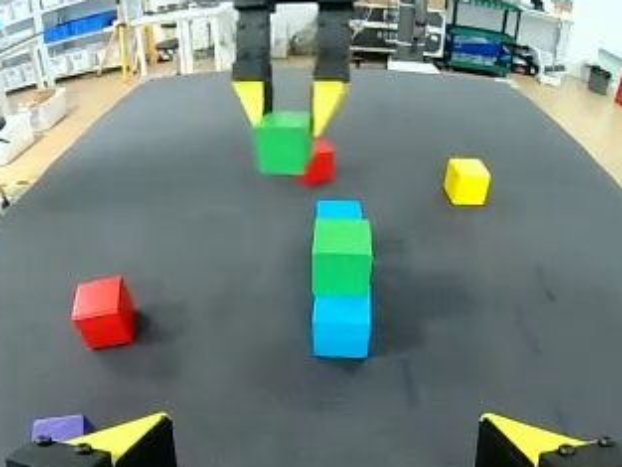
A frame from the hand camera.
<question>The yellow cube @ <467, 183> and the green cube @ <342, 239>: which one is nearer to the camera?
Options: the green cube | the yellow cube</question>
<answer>the green cube</answer>
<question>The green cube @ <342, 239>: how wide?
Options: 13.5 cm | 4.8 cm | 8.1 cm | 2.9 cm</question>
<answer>2.9 cm</answer>
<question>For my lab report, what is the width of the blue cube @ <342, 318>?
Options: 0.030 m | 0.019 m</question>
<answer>0.030 m</answer>
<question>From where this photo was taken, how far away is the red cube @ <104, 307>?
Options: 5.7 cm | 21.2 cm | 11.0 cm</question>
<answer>21.2 cm</answer>
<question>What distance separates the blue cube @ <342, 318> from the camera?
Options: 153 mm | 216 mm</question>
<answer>216 mm</answer>
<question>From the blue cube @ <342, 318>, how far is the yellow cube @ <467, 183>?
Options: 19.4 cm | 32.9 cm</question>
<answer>19.4 cm</answer>
